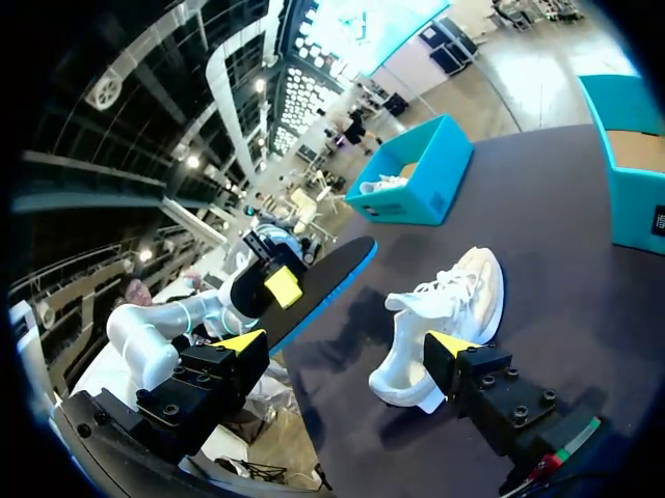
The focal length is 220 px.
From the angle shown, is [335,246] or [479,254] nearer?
[479,254]

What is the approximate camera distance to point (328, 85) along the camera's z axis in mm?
5358

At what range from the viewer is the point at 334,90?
5.495 metres

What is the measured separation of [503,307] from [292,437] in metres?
2.203

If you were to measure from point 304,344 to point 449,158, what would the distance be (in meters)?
0.746

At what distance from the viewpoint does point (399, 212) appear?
58.0 centimetres

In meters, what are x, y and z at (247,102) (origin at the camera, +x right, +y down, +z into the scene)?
(-3.159, -4.887, 5.190)

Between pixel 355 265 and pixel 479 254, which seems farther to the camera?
pixel 479 254

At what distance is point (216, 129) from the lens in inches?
198.43

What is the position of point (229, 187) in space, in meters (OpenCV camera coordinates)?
(-4.013, -2.319, 6.437)

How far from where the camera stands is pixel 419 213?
0.513 m

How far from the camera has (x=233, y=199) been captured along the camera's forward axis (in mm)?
6524

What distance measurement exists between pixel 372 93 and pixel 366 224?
6.531 meters

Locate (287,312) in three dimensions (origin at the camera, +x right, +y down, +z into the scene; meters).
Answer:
(-0.049, 0.047, 0.171)

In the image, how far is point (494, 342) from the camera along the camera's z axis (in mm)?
256

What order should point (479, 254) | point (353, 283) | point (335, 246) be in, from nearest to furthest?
point (479, 254) < point (353, 283) < point (335, 246)

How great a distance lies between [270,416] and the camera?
1932 millimetres

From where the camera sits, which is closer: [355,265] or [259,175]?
[355,265]

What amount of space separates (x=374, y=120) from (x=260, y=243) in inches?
276.41

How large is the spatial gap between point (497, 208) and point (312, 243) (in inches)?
130.42

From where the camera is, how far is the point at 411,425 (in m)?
0.272

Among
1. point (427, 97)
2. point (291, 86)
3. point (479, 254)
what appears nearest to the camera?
point (479, 254)

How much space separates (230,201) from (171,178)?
2.270 metres
